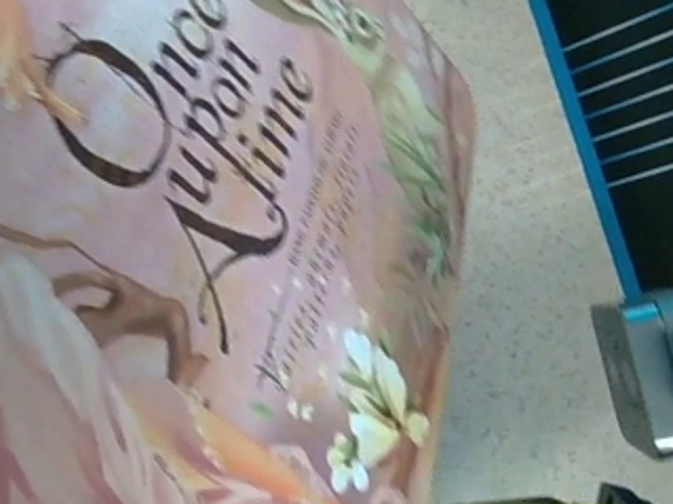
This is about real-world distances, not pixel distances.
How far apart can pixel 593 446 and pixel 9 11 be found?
1.431ft

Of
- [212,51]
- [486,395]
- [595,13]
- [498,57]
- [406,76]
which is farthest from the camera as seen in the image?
[595,13]

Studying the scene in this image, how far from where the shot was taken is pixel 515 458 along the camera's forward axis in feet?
1.340

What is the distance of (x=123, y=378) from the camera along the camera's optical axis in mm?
125

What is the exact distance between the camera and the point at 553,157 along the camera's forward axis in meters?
0.559

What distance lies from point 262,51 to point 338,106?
27 millimetres

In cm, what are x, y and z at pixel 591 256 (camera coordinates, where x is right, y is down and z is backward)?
(16.7, 0.3, -56.5)

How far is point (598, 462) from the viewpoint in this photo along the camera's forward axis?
48.5cm

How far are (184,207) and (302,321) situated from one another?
0.120ft

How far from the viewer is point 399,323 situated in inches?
7.74

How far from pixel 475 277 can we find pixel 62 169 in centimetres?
32.2

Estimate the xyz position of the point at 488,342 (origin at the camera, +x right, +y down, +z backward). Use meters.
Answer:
(0.074, 0.045, -0.419)

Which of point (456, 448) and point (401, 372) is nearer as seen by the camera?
point (401, 372)

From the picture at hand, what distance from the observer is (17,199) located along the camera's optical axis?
118 mm

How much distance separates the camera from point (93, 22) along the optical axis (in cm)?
14.1

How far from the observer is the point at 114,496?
0.118 meters

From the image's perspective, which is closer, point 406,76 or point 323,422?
point 323,422

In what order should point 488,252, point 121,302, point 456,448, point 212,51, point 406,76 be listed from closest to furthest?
point 121,302, point 212,51, point 406,76, point 456,448, point 488,252

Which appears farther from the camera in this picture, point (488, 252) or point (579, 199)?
point (579, 199)

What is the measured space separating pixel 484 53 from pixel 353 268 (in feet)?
1.182

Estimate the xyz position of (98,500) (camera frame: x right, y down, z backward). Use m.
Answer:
(-0.034, 0.036, -0.115)

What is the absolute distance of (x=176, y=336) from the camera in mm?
137

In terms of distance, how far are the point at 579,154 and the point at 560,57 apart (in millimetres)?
93
